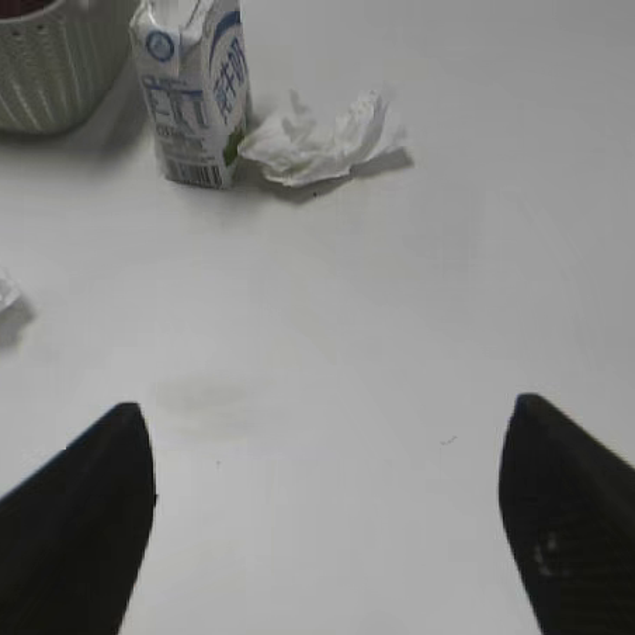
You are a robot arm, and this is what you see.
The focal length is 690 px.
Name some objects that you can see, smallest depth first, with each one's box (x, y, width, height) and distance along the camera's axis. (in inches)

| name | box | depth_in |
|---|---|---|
| milk carton | [131, 0, 119, 188] | 12.8 |
| white crumpled tissue | [239, 91, 168, 96] | 15.1 |

